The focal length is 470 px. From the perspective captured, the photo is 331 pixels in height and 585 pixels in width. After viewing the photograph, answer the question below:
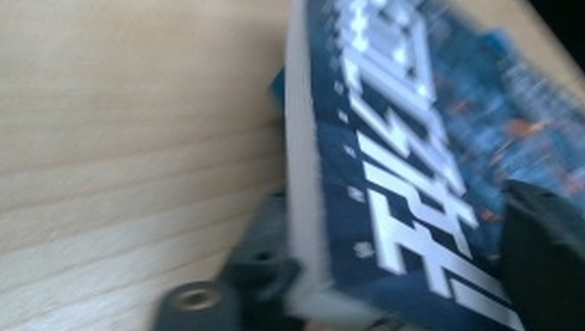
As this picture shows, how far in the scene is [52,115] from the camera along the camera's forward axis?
0.150 meters

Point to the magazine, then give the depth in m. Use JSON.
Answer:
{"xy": [419, 150], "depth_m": 0.120}

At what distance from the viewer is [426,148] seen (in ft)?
0.409

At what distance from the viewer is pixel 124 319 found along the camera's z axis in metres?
0.127

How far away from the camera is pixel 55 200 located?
0.136 m

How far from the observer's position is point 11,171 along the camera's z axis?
0.135 m

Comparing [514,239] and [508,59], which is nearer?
[514,239]

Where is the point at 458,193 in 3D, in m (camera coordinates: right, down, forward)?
(0.044, 0.007, 0.119)

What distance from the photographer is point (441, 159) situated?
0.127 meters

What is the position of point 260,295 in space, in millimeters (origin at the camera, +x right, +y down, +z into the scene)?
(-5, 20, 71)

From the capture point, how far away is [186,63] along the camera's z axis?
7.43 inches

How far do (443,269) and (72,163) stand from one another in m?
0.110

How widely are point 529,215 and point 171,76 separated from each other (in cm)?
13.9

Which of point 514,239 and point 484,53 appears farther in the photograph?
point 484,53

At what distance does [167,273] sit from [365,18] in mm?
104

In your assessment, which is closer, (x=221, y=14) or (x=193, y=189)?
(x=193, y=189)

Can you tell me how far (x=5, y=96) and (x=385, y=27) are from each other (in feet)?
0.393

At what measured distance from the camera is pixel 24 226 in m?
0.129
